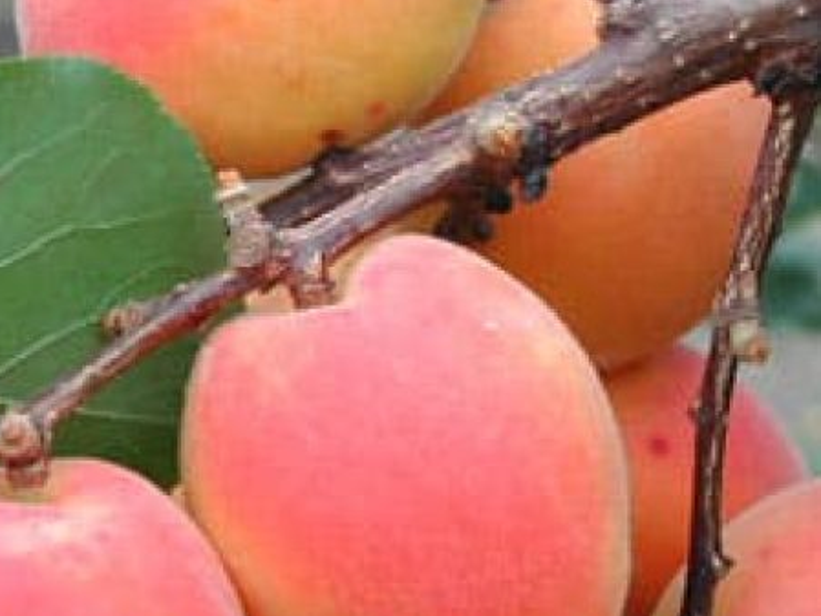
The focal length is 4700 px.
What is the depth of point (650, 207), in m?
0.529
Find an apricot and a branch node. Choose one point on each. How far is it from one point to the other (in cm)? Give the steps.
Apricot: pixel (414, 499), depth: about 46.3 cm
Branch node: pixel (244, 225), depth: about 48.3 cm
Difference across the image: about 3.2 cm
Depth difference = 48.3 - 46.3 = 2.0 cm
Straight-line distance = sqrt(difference across the image^2 + depth difference^2) = sqrt(3.2^2 + 2.0^2) = 3.8 cm
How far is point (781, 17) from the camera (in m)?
0.507
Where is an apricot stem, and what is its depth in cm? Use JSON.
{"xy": [714, 441], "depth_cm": 50.7}
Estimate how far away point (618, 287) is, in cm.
53.1
